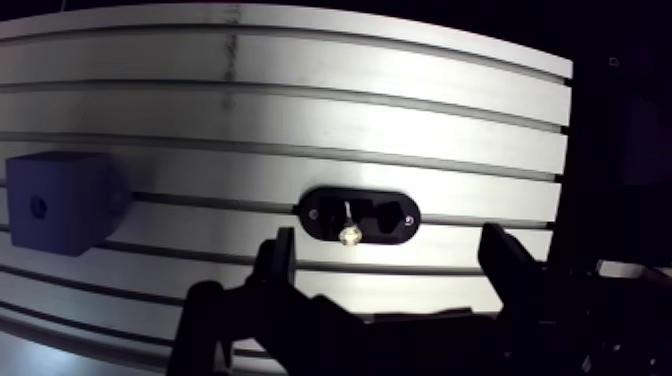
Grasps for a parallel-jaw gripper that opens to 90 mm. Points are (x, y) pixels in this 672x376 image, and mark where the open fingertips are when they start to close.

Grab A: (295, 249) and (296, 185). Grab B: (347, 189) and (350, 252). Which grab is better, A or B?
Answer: B

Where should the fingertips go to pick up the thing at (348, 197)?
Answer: [[364, 253], [370, 183]]

